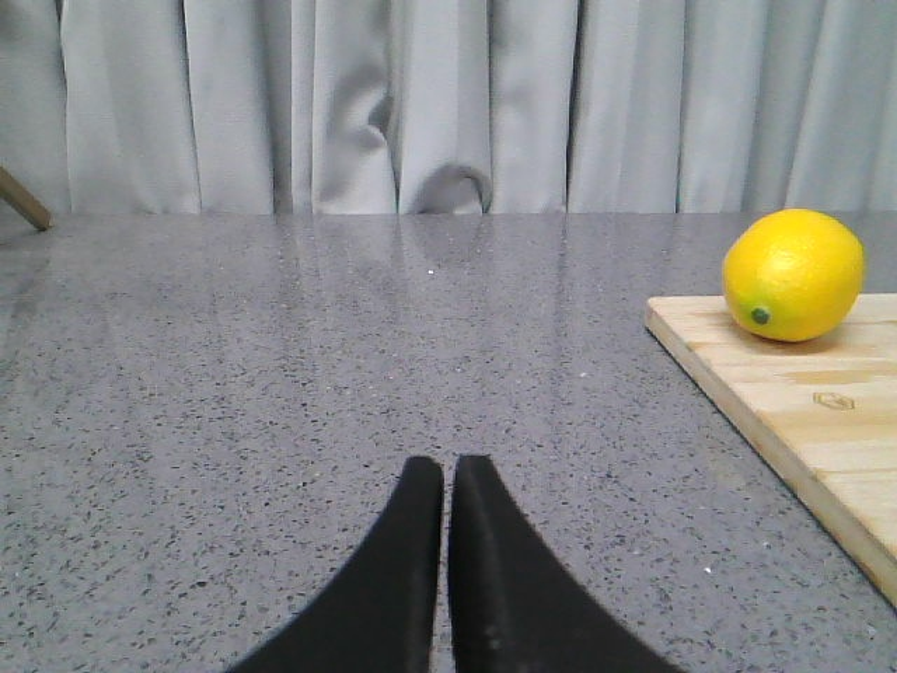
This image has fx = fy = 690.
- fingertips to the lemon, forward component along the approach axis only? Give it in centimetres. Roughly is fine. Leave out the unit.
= 23
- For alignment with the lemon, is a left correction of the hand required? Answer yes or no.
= no
